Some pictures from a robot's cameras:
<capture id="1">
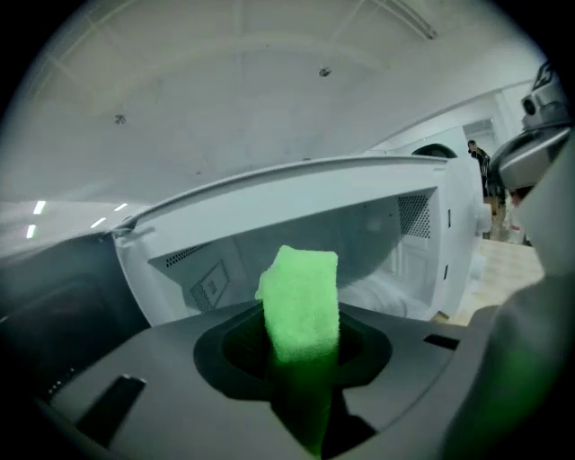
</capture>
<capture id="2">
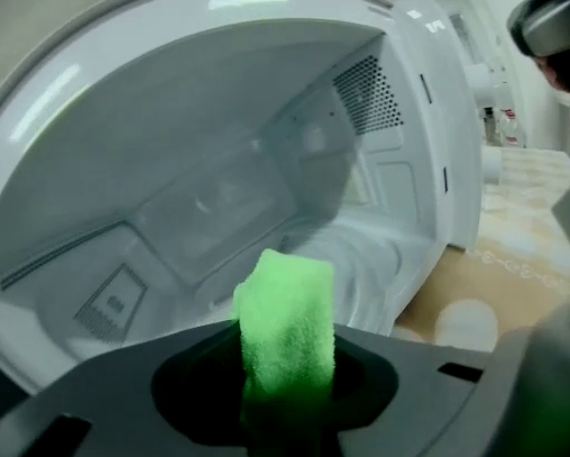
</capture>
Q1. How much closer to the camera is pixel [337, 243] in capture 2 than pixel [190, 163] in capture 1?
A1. 300.4 centimetres.

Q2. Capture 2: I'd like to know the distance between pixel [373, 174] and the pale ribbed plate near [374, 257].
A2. Around 8.4 centimetres.

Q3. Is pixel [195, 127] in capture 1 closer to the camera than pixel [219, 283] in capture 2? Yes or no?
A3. No.

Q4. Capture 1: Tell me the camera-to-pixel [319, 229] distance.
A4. Around 35.8 centimetres.

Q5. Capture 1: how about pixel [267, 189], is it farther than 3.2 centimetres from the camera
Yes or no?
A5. Yes.

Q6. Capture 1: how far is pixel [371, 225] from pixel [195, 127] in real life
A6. Around 384.2 centimetres.

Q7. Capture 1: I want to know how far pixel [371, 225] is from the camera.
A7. Around 23.8 centimetres.

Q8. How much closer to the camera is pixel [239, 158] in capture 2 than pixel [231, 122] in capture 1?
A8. 227.8 centimetres.

